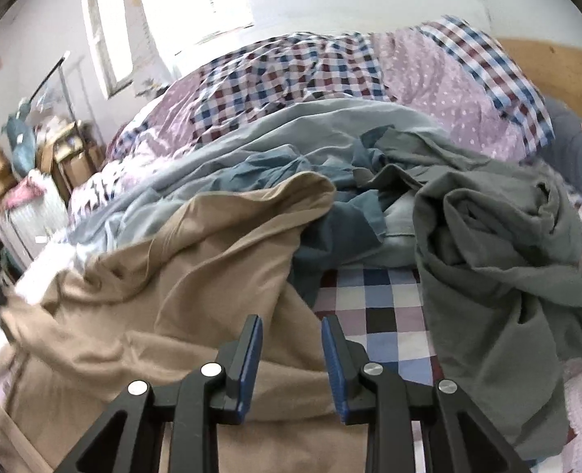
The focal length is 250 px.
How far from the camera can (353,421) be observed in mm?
62

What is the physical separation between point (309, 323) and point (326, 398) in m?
0.052

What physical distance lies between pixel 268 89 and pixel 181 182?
0.369 metres

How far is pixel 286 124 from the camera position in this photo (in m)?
0.477

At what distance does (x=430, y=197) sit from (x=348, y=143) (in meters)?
0.299

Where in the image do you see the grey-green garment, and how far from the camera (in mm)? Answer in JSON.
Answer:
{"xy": [501, 260], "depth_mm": 121}

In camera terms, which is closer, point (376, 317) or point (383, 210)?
point (376, 317)

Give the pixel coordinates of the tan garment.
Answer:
(199, 260)

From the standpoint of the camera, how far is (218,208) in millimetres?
194

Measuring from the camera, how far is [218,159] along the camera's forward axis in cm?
47.2

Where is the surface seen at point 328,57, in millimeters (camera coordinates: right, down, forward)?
(106, -518, 584)

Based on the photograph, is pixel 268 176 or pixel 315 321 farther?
pixel 268 176

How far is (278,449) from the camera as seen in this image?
10.7 cm

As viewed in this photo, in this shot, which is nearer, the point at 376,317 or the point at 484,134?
the point at 376,317

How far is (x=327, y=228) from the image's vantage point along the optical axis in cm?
20.4

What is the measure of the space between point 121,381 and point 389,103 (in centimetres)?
57.6

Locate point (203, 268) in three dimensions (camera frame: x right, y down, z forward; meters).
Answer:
(-0.063, 0.022, 0.172)

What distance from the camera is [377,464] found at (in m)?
0.040

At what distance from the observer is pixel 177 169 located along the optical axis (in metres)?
0.493
